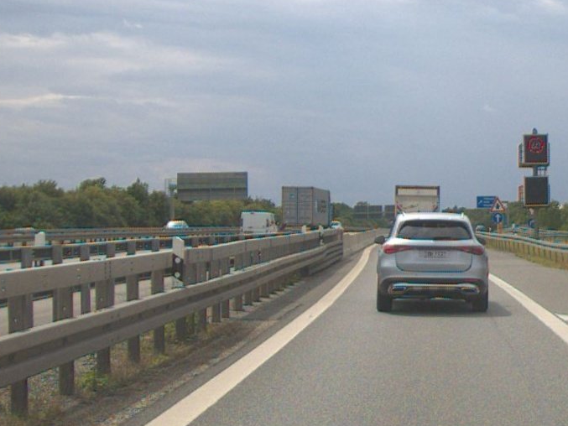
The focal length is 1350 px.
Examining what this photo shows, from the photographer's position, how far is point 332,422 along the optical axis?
1062 centimetres

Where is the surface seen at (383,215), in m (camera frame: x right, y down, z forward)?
(4.89, 0.10, 66.99)

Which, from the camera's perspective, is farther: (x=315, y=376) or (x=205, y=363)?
(x=205, y=363)

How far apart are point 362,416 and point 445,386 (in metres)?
2.08

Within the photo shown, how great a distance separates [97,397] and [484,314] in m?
10.8

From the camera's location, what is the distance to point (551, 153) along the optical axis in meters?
75.3

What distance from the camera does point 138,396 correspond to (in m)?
12.6

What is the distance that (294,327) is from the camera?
1996 cm

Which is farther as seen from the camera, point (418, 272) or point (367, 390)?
point (418, 272)

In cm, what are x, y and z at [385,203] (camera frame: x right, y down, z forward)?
(497, -43, 6652)

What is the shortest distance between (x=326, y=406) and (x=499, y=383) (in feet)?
6.95

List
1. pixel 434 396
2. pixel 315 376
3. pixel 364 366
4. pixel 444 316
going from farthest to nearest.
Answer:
pixel 444 316 → pixel 364 366 → pixel 315 376 → pixel 434 396

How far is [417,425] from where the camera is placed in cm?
1019

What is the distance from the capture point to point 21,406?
11063mm

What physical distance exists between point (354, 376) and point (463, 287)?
784 cm

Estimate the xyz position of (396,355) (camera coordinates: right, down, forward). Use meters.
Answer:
(1.30, 1.58, 15.78)

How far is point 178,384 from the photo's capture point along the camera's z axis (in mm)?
13545

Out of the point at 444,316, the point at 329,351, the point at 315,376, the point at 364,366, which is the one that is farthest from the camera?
the point at 444,316

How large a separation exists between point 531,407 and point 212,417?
265 cm

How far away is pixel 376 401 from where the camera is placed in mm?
11945

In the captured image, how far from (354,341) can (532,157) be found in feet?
194

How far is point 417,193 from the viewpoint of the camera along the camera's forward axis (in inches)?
2610

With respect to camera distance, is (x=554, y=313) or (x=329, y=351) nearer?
(x=329, y=351)
